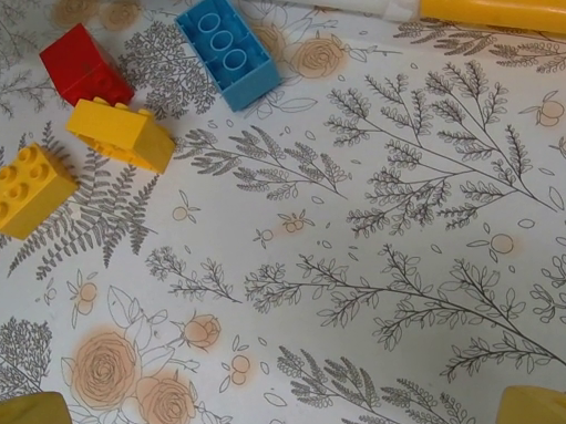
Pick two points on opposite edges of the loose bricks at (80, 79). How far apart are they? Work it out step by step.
Real span ≈ 3.4 cm
Opposite edges: (60, 96), (107, 59)
Span in the image = sqrt((107 - 60)^2 + (96 - 59)^2) = 60 px
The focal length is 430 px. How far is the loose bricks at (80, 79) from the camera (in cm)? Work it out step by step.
Depth = focal length * real span / span in the image = 430 * 3.4 / 60 = 24.4 cm
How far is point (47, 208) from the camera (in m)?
0.25
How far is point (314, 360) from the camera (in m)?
0.20
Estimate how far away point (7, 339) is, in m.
0.24
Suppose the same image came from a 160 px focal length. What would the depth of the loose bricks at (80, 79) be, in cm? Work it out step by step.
Depth = focal length * real span / span in the image = 160 * 3.4 / 60 = 9.1 cm
